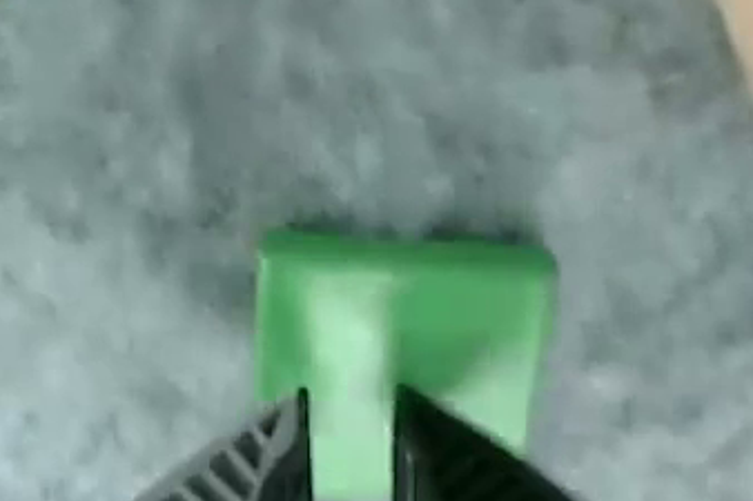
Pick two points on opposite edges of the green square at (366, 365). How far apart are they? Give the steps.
Physical size ≈ 3.5 cm
Edges: (254, 361), (537, 373)
Size in the image = √((537 - 254)² + (373 - 361)²) = 283 px
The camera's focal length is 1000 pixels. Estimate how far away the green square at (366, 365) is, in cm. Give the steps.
Distance = focal length × physical size / size in the image = 1000 × 3.5 / 283 = 12.4 cm
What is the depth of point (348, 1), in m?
0.11
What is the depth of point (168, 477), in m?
0.11
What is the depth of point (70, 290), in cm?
12.3
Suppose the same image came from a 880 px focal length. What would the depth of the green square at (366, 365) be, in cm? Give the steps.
Distance = focal length × physical size / size in the image = 880 × 3.5 / 283 = 10.9 cm
